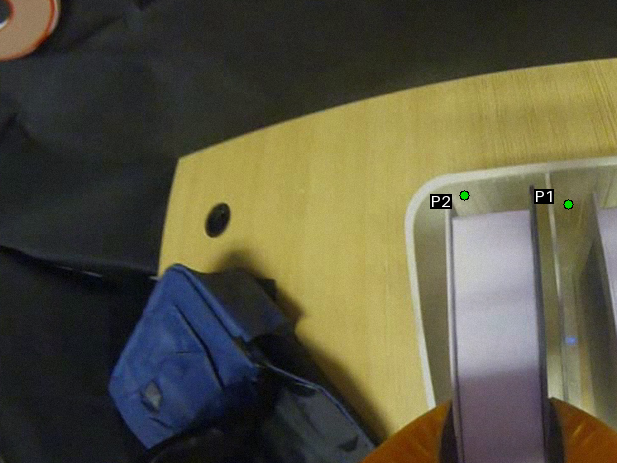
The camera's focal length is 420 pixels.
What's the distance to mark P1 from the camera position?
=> about 22.2 cm
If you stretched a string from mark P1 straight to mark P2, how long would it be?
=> about 7.1 cm
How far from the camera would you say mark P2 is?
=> about 24.1 cm
